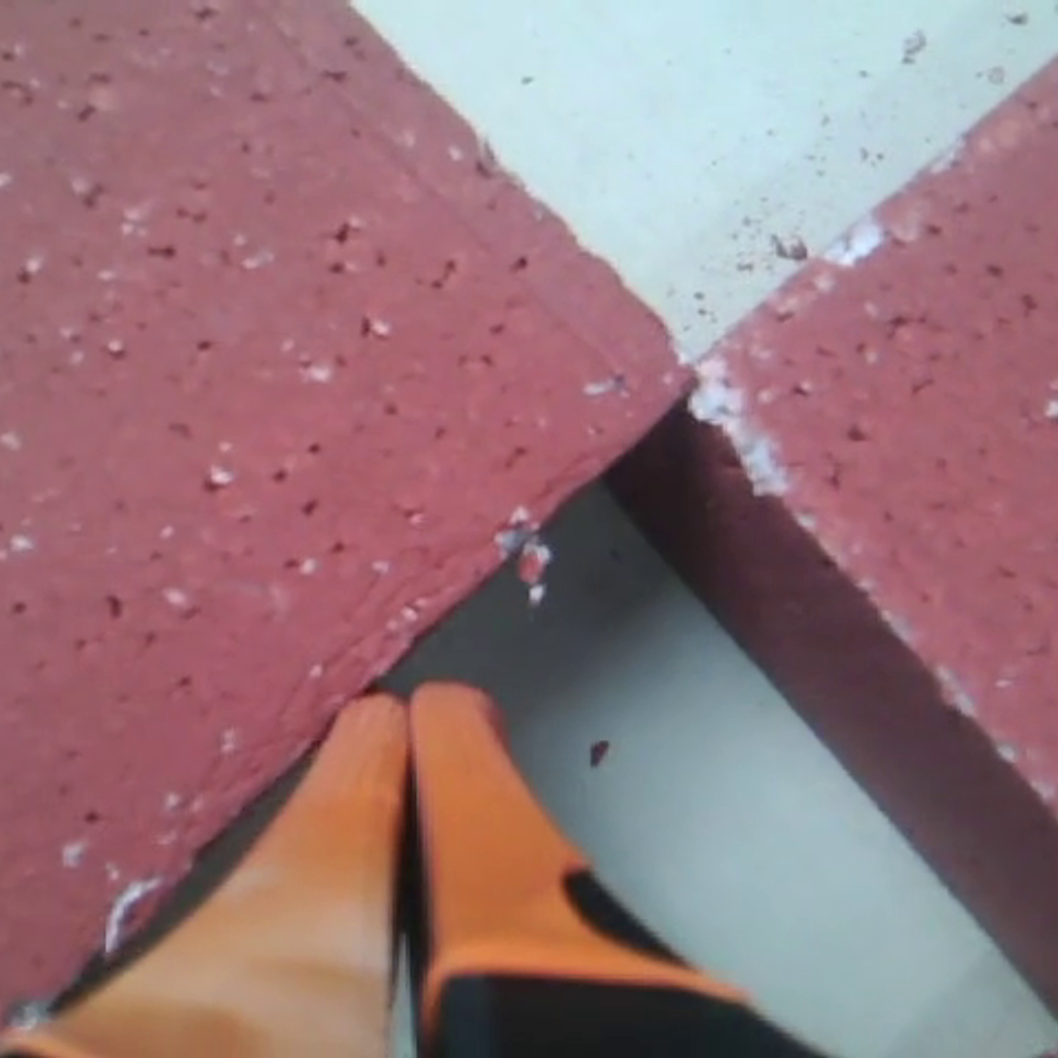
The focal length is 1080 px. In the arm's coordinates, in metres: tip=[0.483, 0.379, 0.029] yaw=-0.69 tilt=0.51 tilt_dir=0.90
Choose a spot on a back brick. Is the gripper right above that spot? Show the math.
Back brick: at (975, 483)
Going straight down, the gripper lands at: (416, 770)
Gap right in the image ≈ 0.062 m
Gap up in the image ≈ 0.033 m
Image right, in the arm's axes = (cos(yaw), sin(yaw)) = (cos(-0.69), sin(-0.69)) = (0.771, -0.637)
Image up, in the arm's axes = (-sin(yaw), cos(yaw)) = (0.637, 0.771)
Move = gap right × image right + gap up × image up = 0.062 × (0.771, -0.637) + 0.033 × (0.637, 0.771) = (0.069, -0.014) m
New position = tip + move = (0.483, 0.379) + (0.069, -0.014) = (0.552, 0.365) m
Length of the move = √(0.069² + (-0.014)²) = 0.070 m
Lined up (within 0.02 m)? 0.070 ≥ 0.02, so no
